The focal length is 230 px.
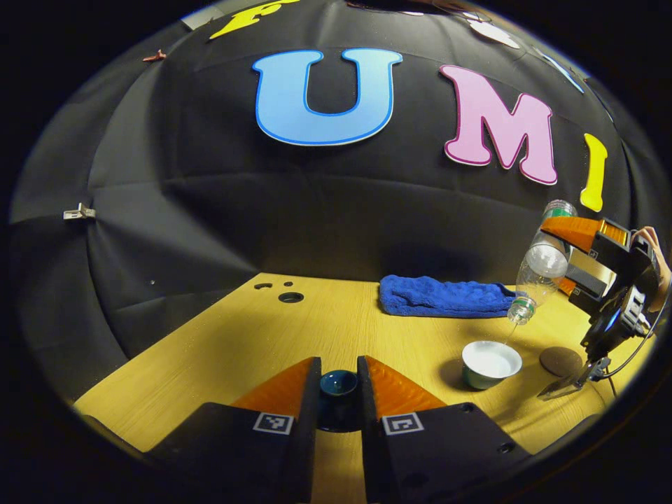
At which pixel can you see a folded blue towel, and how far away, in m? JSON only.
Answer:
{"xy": [446, 296], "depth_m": 0.445}

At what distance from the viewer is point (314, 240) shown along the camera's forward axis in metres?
0.532

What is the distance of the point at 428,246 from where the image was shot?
19.55 inches

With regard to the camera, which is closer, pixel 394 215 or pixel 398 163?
pixel 398 163

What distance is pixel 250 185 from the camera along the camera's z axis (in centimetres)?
45.5

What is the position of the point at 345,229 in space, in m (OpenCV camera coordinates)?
(0.021, -0.059, 0.504)

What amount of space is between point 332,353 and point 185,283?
0.514 metres

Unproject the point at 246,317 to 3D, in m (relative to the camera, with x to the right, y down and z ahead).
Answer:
(-0.164, 0.136, 0.372)

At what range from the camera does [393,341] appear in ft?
1.046

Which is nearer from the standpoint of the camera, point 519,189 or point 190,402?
point 190,402

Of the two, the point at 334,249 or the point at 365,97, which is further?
the point at 334,249

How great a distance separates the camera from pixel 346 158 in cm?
42.0

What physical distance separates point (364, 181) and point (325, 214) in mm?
118

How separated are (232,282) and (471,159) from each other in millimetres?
716

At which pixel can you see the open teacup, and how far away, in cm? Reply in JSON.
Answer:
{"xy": [491, 363], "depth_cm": 19.6}

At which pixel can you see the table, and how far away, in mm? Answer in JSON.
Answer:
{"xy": [222, 350], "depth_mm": 266}

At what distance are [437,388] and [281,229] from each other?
0.476m

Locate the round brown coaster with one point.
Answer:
(561, 360)

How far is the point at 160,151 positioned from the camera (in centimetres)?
38.9

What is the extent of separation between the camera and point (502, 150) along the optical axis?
352 mm

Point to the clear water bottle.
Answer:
(541, 269)

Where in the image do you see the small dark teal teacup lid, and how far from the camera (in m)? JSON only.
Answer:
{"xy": [338, 383], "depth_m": 0.117}

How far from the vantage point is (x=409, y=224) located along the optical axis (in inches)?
18.79
